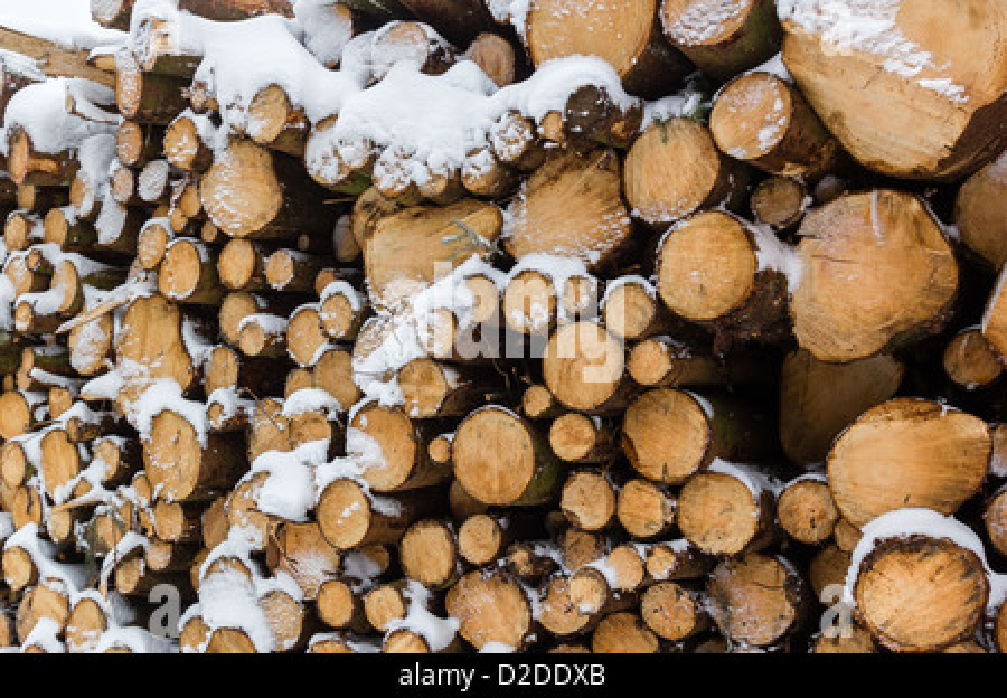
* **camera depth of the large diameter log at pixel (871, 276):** 8 feet.
